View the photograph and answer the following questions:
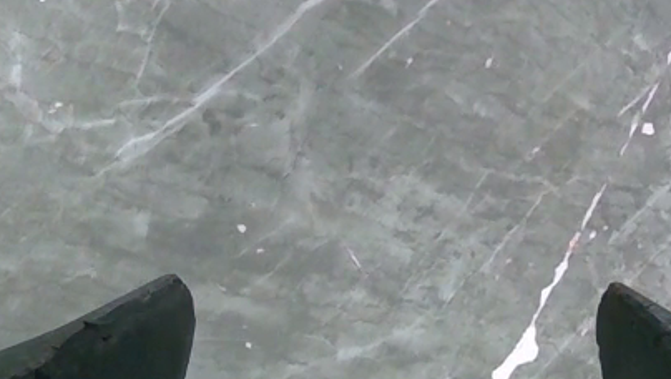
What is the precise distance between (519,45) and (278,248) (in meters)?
0.132

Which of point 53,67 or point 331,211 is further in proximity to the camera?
point 331,211

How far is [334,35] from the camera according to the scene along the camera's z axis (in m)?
0.262

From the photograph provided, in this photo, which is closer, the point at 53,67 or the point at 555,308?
the point at 53,67

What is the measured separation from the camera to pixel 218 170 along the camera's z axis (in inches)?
9.96

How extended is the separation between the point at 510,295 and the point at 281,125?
136 millimetres

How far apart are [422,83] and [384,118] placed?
21mm

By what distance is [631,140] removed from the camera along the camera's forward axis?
1.108 feet

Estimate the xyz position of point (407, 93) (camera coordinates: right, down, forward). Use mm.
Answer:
(29, -37, 279)

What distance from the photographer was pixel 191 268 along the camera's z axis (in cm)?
25.5

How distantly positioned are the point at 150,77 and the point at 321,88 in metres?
0.059

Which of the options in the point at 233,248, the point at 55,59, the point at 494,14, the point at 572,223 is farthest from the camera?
the point at 572,223

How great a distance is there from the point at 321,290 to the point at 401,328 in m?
0.042

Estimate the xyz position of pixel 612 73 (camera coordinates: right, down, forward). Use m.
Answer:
(0.130, -0.054, 0.324)

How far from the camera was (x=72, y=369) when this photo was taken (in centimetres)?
10.3

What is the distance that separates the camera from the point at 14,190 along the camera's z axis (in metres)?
0.227

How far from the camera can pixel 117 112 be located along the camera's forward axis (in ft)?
0.774

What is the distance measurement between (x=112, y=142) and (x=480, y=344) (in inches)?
7.09

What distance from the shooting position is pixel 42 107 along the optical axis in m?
0.227

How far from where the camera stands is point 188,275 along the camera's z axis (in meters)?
0.255

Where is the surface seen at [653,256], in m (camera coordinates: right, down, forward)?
(0.168, 0.035, 0.360)

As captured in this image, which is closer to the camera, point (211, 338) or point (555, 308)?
point (211, 338)

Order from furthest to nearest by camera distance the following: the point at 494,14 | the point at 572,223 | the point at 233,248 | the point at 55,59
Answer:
the point at 572,223, the point at 494,14, the point at 233,248, the point at 55,59
